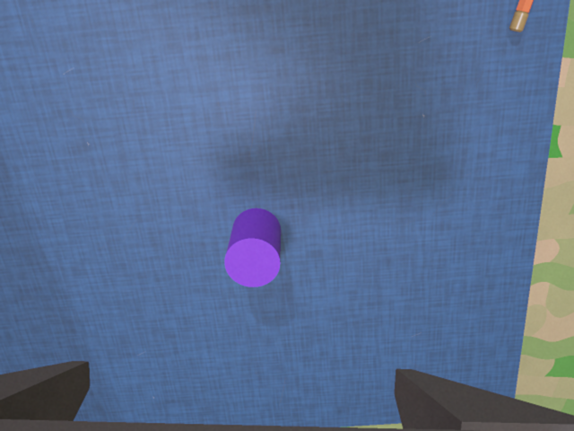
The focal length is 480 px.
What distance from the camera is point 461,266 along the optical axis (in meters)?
0.334

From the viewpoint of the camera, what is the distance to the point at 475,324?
0.354m

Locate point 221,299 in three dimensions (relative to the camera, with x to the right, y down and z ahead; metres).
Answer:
(-0.047, 0.060, 0.345)

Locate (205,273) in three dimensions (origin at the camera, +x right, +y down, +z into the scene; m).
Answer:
(-0.057, 0.041, 0.336)

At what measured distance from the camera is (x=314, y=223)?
0.321m

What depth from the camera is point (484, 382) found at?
0.376 meters

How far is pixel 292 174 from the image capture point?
307 mm

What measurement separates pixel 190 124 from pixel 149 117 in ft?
0.083

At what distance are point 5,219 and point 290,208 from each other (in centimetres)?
19.0

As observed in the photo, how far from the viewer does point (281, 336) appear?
358 mm

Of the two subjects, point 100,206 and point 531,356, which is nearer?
point 100,206

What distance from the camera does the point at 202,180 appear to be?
12.15 inches

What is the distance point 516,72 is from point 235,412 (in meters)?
0.319

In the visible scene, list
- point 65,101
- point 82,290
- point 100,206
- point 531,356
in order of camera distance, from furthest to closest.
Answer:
point 531,356 > point 82,290 > point 100,206 > point 65,101

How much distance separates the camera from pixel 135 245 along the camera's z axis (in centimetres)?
32.7

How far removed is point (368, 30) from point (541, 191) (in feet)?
0.505

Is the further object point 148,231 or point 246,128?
point 148,231
